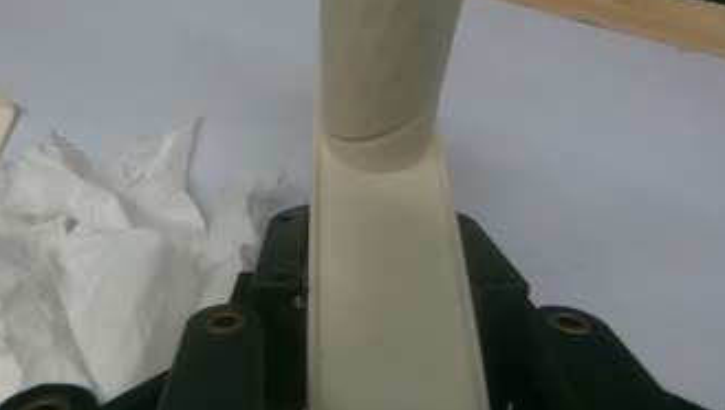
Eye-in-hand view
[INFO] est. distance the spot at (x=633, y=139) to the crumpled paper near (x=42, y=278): 25 centimetres
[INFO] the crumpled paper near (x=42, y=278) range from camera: 12 centimetres
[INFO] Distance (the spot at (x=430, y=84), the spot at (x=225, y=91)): 18 centimetres
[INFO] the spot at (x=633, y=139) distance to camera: 24 centimetres
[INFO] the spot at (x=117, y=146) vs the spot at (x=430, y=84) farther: the spot at (x=117, y=146)
